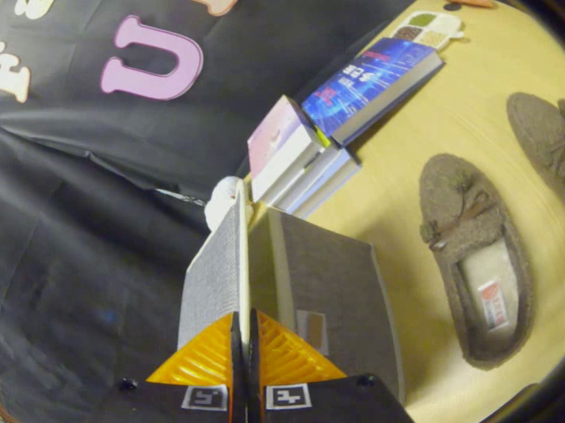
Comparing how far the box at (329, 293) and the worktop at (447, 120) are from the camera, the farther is the worktop.
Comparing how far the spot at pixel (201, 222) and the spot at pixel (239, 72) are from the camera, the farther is the spot at pixel (201, 222).
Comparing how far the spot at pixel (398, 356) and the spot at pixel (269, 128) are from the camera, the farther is the spot at pixel (269, 128).
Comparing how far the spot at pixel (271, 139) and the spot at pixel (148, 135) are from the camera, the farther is the spot at pixel (148, 135).
